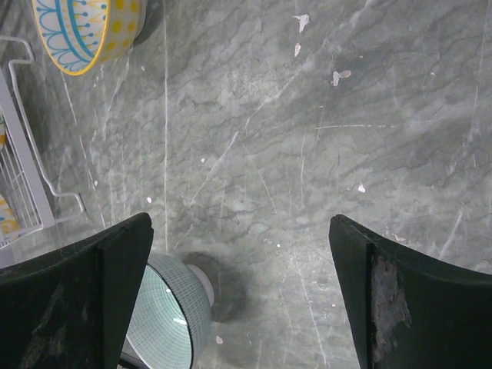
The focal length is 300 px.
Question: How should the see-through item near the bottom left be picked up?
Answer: Gently, without squeezing hard

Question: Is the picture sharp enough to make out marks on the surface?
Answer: Yes, scratches and chips are visible

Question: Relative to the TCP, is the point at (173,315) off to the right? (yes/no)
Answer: no

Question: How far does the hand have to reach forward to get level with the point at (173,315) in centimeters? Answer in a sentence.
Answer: Projected onto the approach axis, the distance from the fingertips to the point at (173,315) comes to 0.7 cm.

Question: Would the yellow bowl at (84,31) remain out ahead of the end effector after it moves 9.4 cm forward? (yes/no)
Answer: yes

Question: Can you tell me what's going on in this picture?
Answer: Two black gripper fingers reach over a scuffed grey surface with a yellow, blue and white patterned bowl, a wire rack and a clear glass-like item along the left side.

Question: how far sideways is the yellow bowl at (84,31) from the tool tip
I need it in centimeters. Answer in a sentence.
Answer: In the left-right direction, the yellow bowl at (84,31) is displaced from the claw by 15.5 cm to the left.

